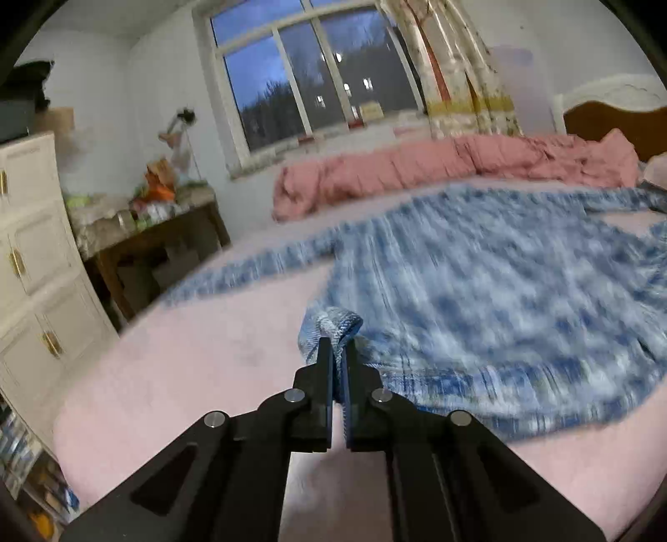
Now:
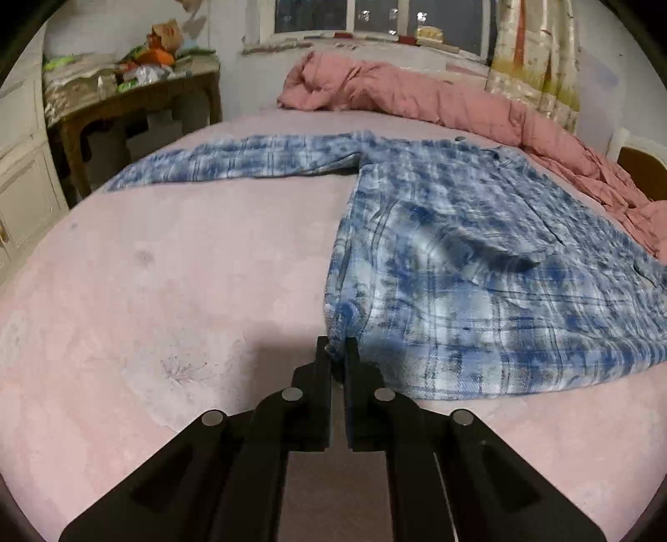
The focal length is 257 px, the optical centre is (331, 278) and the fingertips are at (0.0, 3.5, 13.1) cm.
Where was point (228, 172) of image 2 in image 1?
[254, 280]
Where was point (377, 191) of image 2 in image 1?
[347, 268]
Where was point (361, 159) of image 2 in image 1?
[334, 245]
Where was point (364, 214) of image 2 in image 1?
[340, 287]
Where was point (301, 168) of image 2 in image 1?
[301, 266]
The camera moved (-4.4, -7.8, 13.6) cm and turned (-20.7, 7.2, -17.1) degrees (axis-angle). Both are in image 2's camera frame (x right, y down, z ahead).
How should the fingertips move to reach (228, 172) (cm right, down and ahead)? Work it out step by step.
In image 1: (254, 280)
Lens distortion: too large to triangulate
Depth by eye ≈ 28.6 cm
Right of the camera ≈ -13.0 cm
Down from the camera ≈ -13.5 cm
Offset = (right, down, depth) - fingertips = (-13.0, -13.5, 28.6) - (0.0, 3.5, 13.1) = (-13.0, -17.0, 15.5) cm
If I closed now, would that point be between the fingertips? no
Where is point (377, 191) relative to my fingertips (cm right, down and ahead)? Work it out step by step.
In image 1: (347, 268)
Lens distortion: small
Without the rotation = (347, 268) rotated by (20.7, -7.2, 17.1) degrees = (332, 171)
Parallax in x = 332 - 377 = -45 px
Pixels from centre = 332 - 331 = 1 px
Depth = (focal length × move right - pixels from centre × move ahead) / parallax = (257 × (-4.4) - 1 × 13.6) / (-45) = (-1130.8 - 13.6) / (-45) = -1144.4 / (-45) = 25.4 cm
Right of the camera ≈ 4.7 cm
Down from the camera ≈ -9.1 cm
Offset = (right, down, depth) - fingertips = (4.7, -9.1, 25.4) - (0.0, 3.5, 13.1) = (4.7, -12.6, 12.3) cm
If I closed now, would that point be between the fingertips? no
